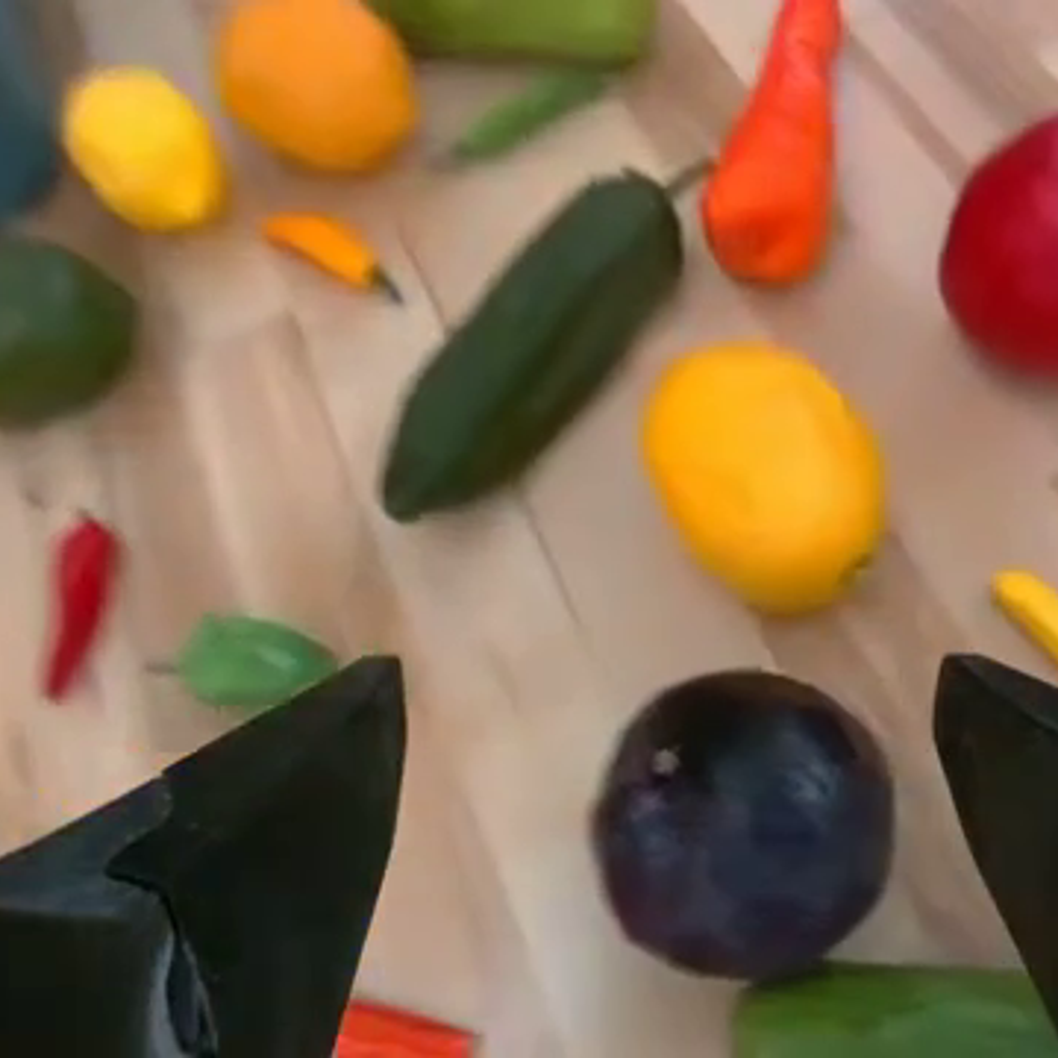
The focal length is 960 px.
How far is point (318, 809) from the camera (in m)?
0.08
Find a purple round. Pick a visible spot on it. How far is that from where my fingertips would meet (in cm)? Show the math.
Where the fingertips would meet: at (670, 705), depth ≈ 11.0 cm
Purple round: at (742, 824), depth ≈ 17.2 cm
Ahead = object depth - fingertip depth = 17.2 - 11.0 = 6.2 cm
Right of the fingertips ≈ 1.9 cm
Down from the fingertips ≈ 3.2 cm
Distance = √(ahead² + right² + down²) = √(6.2² + 1.9² + 3.2²) = 7.2 cm
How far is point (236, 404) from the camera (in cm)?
31.4
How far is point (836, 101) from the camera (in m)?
0.33
